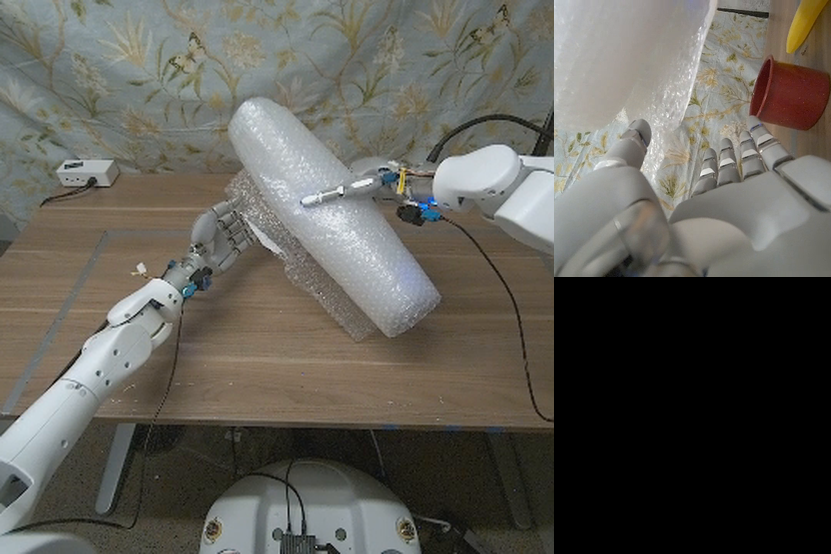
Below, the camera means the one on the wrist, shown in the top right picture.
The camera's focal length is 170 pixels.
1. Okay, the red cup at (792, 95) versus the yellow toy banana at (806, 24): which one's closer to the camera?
The red cup is closer.
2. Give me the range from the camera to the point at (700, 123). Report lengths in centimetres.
Roughly 57.1cm.
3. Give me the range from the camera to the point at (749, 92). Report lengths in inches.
Approximately 24.4in.
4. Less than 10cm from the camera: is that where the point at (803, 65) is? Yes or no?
No.
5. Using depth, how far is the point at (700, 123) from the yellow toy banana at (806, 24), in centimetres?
35.4cm or so.
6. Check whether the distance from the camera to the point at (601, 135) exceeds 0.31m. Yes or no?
Yes.
